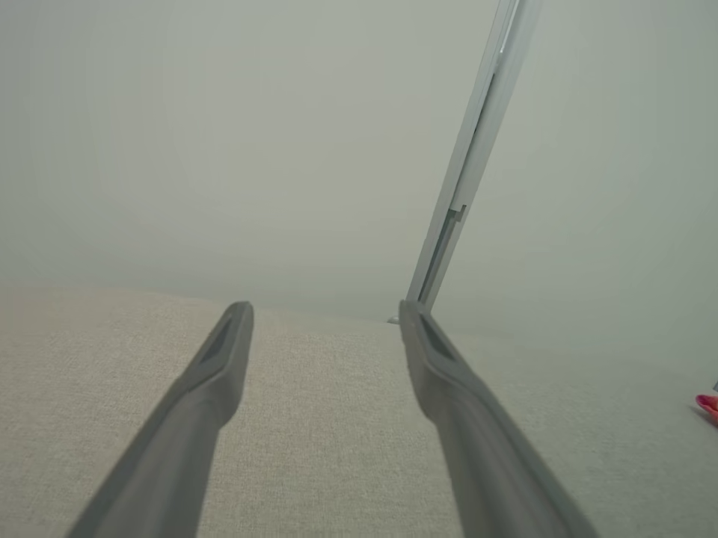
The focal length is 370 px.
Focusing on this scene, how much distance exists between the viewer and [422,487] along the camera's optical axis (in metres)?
0.254

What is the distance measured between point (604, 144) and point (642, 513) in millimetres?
651

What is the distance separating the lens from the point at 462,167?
2.267ft

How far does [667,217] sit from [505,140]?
39.0 cm

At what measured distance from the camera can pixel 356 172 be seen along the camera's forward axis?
648 mm

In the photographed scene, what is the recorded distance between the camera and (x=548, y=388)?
41.6 cm

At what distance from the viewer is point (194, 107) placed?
0.548m

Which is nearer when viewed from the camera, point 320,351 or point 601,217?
point 320,351

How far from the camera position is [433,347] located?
0.088 metres

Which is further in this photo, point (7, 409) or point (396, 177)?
point (396, 177)

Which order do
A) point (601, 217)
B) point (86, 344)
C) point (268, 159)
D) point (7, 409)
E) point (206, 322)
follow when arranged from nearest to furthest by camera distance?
point (7, 409) < point (86, 344) < point (206, 322) < point (268, 159) < point (601, 217)

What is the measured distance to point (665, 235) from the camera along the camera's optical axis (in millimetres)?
789

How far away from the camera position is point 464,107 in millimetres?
643

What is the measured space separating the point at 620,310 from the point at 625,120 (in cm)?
40.7

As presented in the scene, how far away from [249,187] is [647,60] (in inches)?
28.96

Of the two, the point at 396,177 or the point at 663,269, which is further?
the point at 663,269

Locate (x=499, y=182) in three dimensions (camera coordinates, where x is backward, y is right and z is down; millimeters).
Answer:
(-719, 266, -165)

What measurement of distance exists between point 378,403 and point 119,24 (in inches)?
23.88

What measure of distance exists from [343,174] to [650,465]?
0.538 metres

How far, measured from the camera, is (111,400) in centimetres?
25.6

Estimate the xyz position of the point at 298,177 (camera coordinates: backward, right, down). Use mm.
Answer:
(-629, -105, -158)

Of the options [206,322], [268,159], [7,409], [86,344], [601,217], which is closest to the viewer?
[7,409]

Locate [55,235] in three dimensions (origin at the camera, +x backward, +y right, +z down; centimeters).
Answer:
(-57.8, -51.6, -5.7)
